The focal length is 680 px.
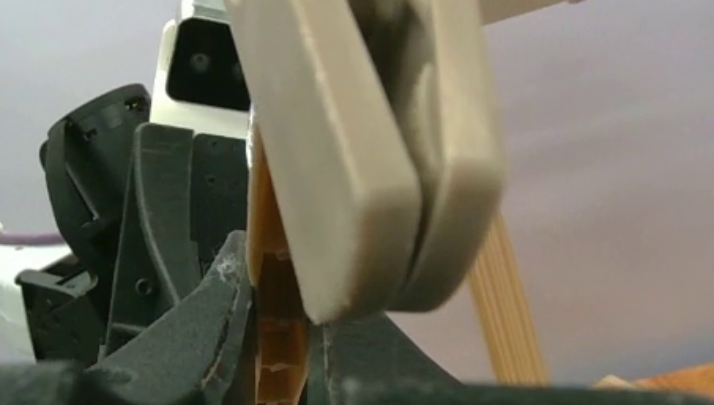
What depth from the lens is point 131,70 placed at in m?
0.723

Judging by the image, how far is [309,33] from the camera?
0.065 metres

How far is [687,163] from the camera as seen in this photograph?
2.570 ft

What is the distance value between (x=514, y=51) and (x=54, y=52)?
0.504 metres

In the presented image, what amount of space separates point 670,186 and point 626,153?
6.6 cm

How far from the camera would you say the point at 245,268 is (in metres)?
0.116

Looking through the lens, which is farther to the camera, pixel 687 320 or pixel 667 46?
pixel 687 320

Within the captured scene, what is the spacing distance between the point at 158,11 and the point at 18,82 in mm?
178

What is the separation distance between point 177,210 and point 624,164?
657 millimetres

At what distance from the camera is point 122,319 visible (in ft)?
0.810

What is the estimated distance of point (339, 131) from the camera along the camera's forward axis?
60 mm

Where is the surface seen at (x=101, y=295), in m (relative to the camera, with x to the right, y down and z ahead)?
(-0.133, 0.048, 0.347)

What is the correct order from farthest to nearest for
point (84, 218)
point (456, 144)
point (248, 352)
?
1. point (84, 218)
2. point (248, 352)
3. point (456, 144)

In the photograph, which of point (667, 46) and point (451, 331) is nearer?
point (667, 46)

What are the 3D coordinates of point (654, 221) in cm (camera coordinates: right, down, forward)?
(34.1, 2.0, 80.0)

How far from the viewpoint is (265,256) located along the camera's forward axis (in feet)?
0.362

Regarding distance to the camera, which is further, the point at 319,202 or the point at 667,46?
the point at 667,46

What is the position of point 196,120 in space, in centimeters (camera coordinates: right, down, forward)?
(-6.9, -3.5, 28.4)

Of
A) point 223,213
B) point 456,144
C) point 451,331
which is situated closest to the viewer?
point 456,144

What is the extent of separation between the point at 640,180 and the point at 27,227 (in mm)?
705

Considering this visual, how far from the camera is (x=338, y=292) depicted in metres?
0.065

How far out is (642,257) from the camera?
811mm

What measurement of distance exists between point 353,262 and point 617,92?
30.06 inches
